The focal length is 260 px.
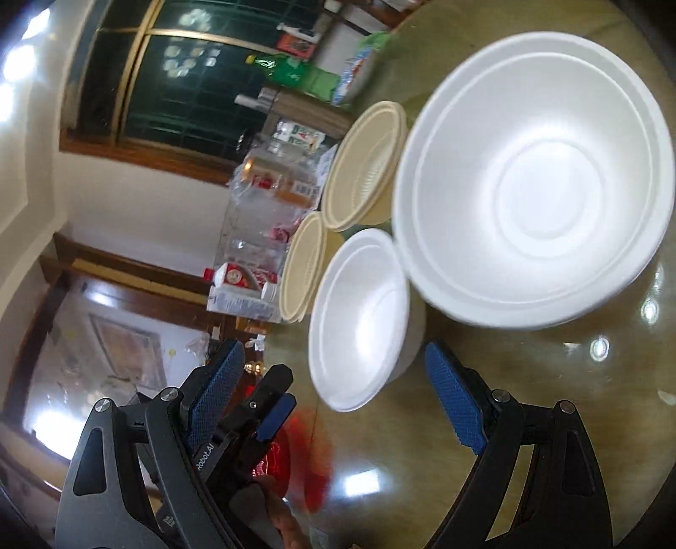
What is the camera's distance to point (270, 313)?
20.65 inches

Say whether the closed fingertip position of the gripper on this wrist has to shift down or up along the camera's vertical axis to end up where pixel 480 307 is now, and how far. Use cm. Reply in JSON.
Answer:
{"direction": "up", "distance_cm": 2.5}

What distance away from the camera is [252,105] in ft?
4.030

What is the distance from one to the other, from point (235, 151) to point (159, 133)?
0.626 m

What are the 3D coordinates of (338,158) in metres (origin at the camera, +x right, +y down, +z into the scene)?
(0.004, -0.148, 0.303)

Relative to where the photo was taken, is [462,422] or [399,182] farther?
[399,182]

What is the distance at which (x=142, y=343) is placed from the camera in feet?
4.309

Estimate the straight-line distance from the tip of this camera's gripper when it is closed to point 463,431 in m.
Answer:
0.075

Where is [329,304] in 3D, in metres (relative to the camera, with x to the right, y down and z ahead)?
(-0.005, 0.026, 0.240)

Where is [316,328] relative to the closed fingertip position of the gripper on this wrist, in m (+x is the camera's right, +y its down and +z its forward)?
(-0.019, 0.012, 0.110)

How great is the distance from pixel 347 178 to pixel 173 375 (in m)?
1.557

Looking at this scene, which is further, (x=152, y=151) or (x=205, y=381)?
(x=152, y=151)

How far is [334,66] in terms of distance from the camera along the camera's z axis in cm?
117.9

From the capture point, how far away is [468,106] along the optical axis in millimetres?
121

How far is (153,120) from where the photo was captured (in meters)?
1.257

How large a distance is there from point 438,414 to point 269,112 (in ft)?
1.769

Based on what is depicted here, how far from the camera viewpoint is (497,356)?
0.477 feet

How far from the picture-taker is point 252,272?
1.895 feet

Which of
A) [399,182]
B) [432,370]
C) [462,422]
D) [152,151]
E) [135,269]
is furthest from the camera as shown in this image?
[135,269]

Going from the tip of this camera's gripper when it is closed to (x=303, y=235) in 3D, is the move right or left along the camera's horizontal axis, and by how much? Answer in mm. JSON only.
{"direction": "left", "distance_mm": 47}

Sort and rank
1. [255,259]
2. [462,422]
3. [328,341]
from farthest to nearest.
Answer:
[255,259], [328,341], [462,422]

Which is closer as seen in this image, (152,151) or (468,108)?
(468,108)

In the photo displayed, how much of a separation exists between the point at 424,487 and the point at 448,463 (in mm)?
35

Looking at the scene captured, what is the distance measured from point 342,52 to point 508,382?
5.610 feet

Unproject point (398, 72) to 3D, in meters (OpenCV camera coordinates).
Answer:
(0.116, -0.373, 0.360)

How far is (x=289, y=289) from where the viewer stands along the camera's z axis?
0.385m

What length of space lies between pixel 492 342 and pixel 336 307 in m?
0.139
